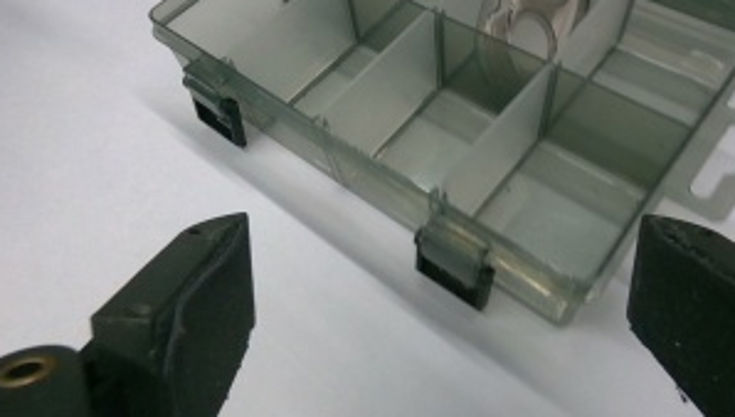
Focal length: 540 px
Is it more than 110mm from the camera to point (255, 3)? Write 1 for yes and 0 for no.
1
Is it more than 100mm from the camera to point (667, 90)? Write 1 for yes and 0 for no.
1
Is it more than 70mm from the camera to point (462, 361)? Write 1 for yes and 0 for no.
1
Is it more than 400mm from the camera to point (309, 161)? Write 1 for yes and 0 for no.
0
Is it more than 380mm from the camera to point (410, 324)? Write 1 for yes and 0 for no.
0
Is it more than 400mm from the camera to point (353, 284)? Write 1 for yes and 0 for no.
0
